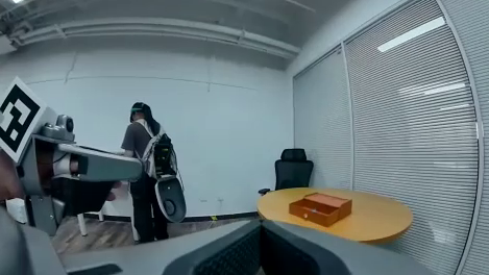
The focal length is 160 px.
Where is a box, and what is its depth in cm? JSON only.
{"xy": [321, 207], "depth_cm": 79.9}
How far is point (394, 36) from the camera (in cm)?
100.9
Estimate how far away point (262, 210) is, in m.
0.863
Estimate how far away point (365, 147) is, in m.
1.382
